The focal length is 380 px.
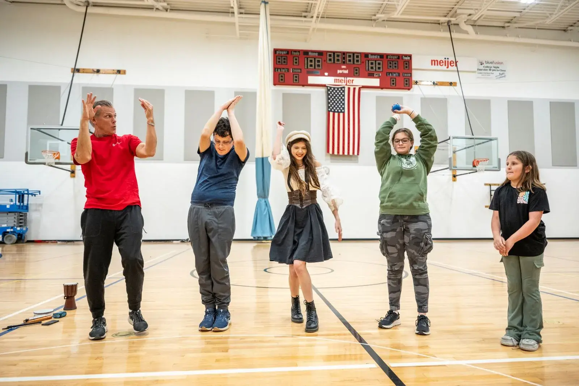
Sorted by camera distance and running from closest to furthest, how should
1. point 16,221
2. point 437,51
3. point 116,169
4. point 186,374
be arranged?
point 186,374 < point 116,169 < point 16,221 < point 437,51

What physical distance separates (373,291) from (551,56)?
12.1 meters

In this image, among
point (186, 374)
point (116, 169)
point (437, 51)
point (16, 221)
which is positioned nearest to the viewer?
point (186, 374)

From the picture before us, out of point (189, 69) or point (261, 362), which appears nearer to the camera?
point (261, 362)

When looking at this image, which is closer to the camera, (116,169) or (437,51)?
(116,169)

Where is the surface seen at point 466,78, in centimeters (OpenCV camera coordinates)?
(540, -349, 1175)

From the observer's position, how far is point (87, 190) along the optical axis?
250cm

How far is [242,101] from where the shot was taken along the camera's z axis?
11.0 metres

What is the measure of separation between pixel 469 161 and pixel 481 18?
15.5ft

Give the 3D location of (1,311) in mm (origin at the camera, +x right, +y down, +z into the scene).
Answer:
(-2340, 962, 3127)

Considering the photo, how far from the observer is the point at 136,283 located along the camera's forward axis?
8.47ft

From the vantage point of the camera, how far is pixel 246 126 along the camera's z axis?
1098 cm

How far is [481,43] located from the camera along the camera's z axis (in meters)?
11.9

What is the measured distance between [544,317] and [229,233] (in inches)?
98.4

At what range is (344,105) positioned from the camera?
11125mm

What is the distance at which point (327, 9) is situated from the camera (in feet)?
36.5

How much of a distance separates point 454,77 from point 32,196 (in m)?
12.5

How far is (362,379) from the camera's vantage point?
6.01 feet

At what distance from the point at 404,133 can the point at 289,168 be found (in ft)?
2.83

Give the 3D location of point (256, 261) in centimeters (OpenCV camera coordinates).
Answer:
(-56, 116, 648)

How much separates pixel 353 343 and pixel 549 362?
1.04 m

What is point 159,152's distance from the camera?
10719 millimetres

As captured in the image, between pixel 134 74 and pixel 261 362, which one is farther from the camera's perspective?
pixel 134 74
